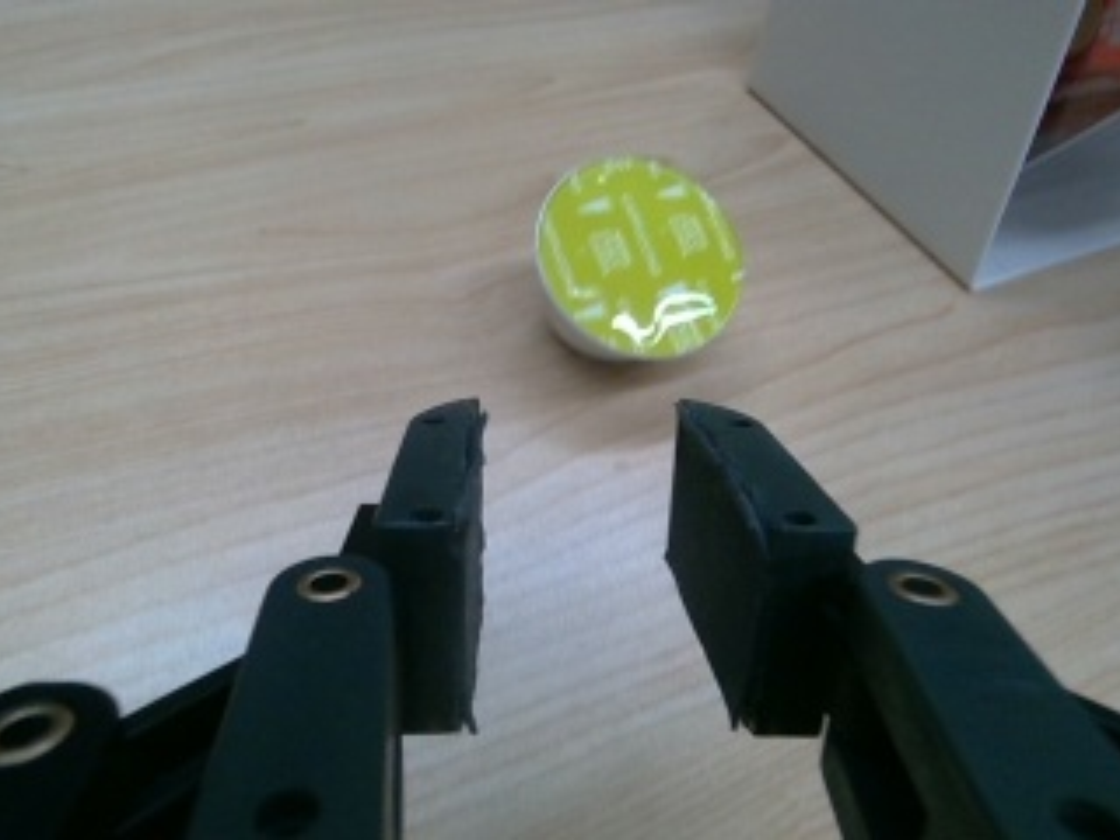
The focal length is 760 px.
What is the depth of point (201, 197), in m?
0.245
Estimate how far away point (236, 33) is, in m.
0.309
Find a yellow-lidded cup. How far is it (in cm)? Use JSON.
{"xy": [635, 236], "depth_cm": 18.6}
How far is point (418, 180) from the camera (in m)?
0.255
